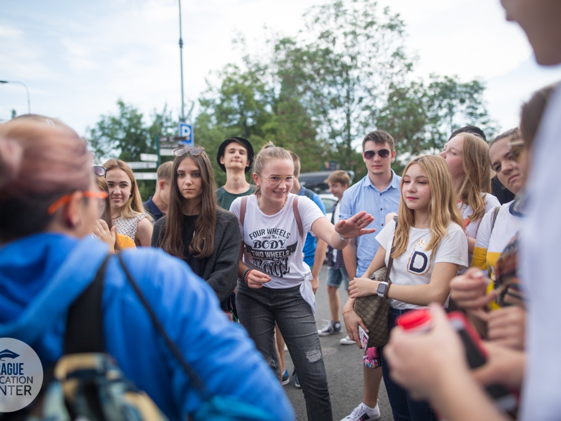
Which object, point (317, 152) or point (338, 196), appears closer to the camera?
point (338, 196)

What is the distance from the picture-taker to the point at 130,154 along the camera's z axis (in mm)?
28789

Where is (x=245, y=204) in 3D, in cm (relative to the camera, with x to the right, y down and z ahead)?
(-28, -5, 322)

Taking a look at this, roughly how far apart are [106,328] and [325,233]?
2128mm

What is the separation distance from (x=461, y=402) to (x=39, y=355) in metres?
0.92

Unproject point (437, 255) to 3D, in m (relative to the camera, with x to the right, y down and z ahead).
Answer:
(0.96, 0.27, 2.44)

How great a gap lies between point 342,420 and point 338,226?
178 centimetres

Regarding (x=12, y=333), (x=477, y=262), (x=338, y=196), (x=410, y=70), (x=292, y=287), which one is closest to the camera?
(x=12, y=333)

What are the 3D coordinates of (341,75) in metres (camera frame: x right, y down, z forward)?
(3.18, -7.10, 20.94)

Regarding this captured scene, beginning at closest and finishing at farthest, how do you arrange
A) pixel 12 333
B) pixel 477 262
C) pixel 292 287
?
pixel 12 333 < pixel 477 262 < pixel 292 287

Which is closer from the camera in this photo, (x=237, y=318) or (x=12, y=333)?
(x=12, y=333)

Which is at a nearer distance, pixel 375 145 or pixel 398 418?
pixel 398 418

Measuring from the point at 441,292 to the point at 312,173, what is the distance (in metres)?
19.9

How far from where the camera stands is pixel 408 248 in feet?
8.55

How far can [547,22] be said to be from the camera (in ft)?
2.65

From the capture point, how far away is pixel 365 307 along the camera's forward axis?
101 inches

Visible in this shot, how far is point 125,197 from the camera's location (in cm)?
377

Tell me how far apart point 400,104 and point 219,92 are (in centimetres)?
1790

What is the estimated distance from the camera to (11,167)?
899 millimetres

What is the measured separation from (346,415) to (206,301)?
9.46ft

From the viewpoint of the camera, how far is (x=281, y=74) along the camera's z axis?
73.7 ft

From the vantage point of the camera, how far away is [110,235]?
2.69 meters

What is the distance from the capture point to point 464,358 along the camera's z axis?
85 centimetres
